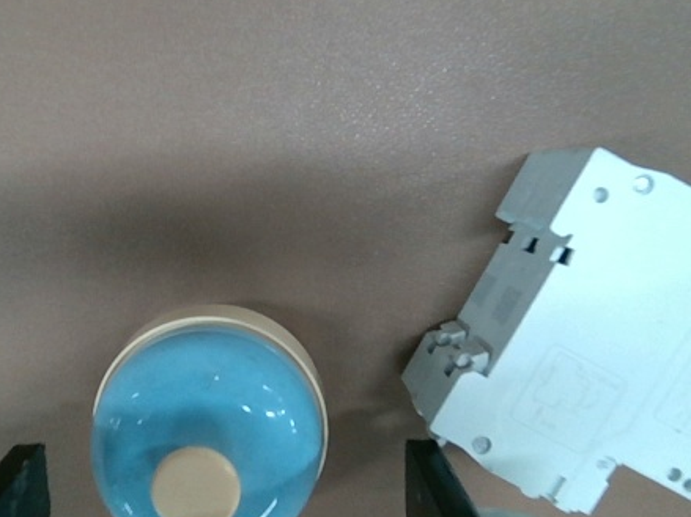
Along the tool's up/down axis, how far is the white breaker at pixel x=603, y=338 from the gripper's pointing line?
Answer:
40mm up
